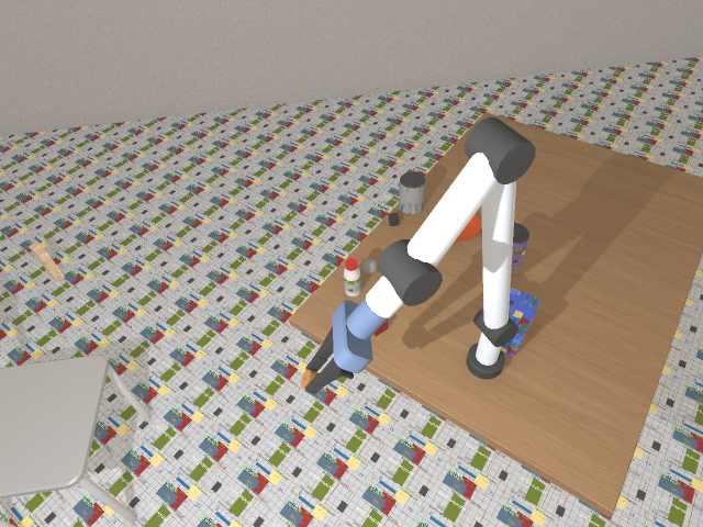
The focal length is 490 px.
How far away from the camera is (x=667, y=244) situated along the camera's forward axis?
1.353 metres

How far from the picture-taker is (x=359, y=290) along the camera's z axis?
1.278 metres

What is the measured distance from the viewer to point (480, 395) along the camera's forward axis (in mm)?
1082

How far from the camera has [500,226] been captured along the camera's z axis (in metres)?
0.732

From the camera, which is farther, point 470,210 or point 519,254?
point 519,254

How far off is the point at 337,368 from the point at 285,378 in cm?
146.9

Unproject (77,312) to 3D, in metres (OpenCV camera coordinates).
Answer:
(-1.338, 0.239, 2.412)

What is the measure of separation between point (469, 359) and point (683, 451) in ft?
4.294

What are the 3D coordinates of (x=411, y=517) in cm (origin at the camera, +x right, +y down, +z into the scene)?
(21.0, 89.0, 173.0)

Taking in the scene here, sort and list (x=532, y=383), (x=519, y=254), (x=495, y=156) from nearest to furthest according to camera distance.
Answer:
(x=495, y=156), (x=532, y=383), (x=519, y=254)

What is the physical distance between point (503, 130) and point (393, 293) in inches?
9.91

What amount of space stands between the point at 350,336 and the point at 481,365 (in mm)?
495

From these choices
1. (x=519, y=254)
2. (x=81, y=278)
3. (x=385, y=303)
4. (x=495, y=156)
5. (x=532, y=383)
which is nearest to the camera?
(x=495, y=156)

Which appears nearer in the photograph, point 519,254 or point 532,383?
point 532,383

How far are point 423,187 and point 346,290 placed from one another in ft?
1.273

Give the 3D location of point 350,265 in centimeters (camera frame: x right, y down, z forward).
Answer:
(-0.1, 0.4, 121.2)

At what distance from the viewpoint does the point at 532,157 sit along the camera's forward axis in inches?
24.94

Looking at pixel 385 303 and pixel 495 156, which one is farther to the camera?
pixel 385 303

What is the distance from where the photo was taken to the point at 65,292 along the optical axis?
2501 mm

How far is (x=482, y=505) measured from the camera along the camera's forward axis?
1.745m

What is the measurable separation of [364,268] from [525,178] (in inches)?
25.36

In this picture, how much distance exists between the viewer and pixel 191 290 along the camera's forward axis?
97.33 inches

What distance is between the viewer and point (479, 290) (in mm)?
1277
